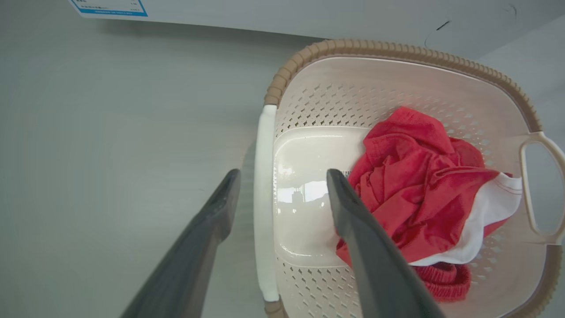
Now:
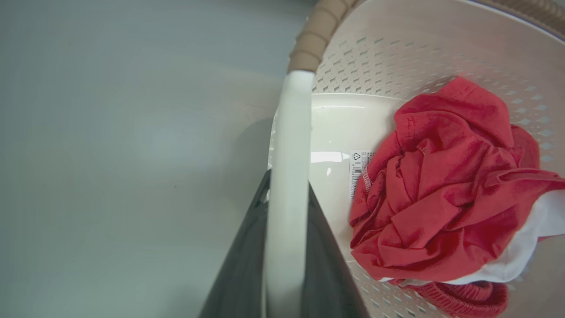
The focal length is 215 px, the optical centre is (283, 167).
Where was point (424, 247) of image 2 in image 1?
[391, 238]
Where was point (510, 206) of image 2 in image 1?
[453, 197]
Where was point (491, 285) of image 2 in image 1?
[454, 268]
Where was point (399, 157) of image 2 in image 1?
[369, 172]
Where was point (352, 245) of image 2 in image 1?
[337, 247]
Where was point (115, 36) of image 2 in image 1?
[154, 100]
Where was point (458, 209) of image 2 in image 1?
[415, 205]
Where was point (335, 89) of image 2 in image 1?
[313, 123]
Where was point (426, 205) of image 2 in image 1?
[389, 204]
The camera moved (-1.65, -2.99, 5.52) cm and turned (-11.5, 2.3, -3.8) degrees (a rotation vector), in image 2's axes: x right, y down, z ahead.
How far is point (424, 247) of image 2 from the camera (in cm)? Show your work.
Match in image 1: (391, 238)
Lens distortion: small
With the camera's turn undone = (391, 238) rotated by (11.5, -2.3, 3.8) degrees = (373, 198)
Parallax in x = 373 - 424 = -51 px
Pixels from centre = 373 - 283 = 90 px
Depth = (focal length * move right - pixels from centre * move ahead) / parallax = (215 * (-1.65) - 90 * 5.52) / (-51) = (-354.75 - 496.8) / (-51) = -851.55 / (-51) = 16.7 cm
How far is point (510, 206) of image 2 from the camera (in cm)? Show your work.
Match in image 1: (453, 197)
Lens distortion: too large to triangulate
Depth: about 14.9 cm
